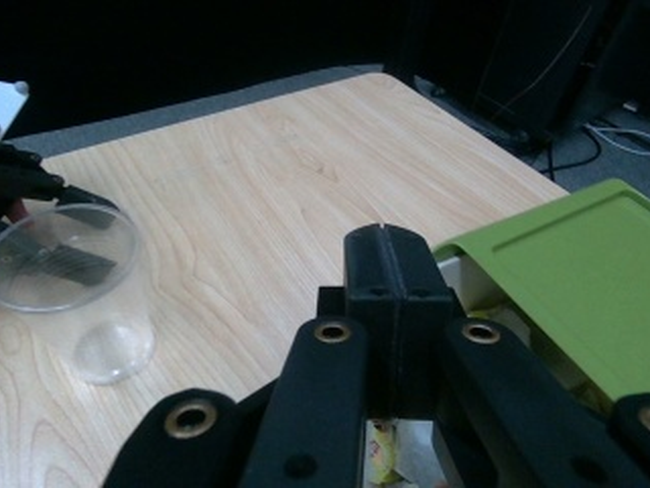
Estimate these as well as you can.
How wide is the cup, so I know how far to open the claw?
Answer:
67 mm.
In the real world, how long is the cup?
Answer:
98 mm.
